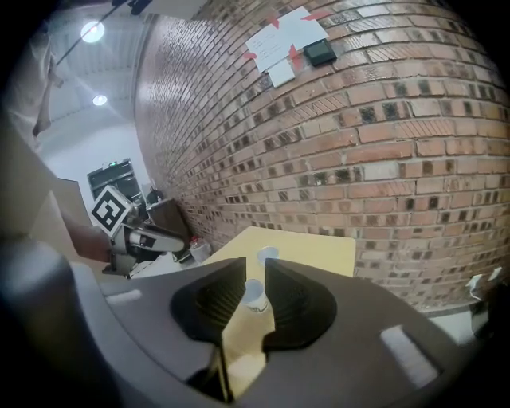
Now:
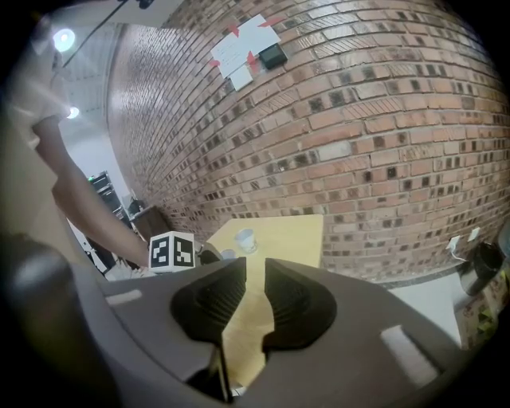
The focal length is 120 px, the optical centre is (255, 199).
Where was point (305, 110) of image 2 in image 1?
[355, 119]
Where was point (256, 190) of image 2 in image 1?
[283, 201]
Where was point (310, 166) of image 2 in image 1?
[352, 184]
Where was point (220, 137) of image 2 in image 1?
[250, 138]
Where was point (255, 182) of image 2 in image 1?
[284, 192]
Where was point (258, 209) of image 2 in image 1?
[282, 222]
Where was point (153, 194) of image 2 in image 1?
[172, 187]
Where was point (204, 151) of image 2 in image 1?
[230, 151]
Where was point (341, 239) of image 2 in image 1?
[367, 266]
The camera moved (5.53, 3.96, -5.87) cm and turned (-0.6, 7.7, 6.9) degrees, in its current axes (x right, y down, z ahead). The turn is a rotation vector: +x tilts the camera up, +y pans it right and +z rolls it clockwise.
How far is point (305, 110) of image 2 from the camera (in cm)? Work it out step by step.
Same point in image 1: (355, 119)
Lens distortion: too large to triangulate
Estimated depth: about 35.5 cm
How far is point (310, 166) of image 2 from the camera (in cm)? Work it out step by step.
Same point in image 1: (352, 184)
Lens distortion: too large to triangulate
Estimated depth: about 44.8 cm
